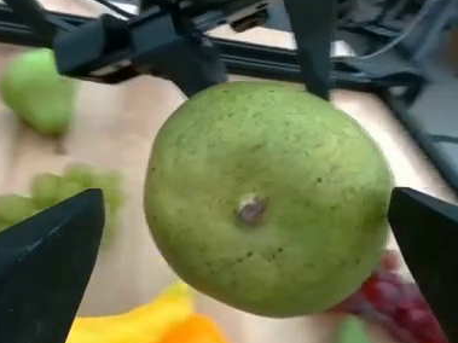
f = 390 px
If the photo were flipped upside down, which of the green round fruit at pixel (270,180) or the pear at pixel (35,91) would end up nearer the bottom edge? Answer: the pear
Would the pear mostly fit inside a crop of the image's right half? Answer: no
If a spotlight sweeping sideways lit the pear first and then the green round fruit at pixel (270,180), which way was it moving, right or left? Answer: right
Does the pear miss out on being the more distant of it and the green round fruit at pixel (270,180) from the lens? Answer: no
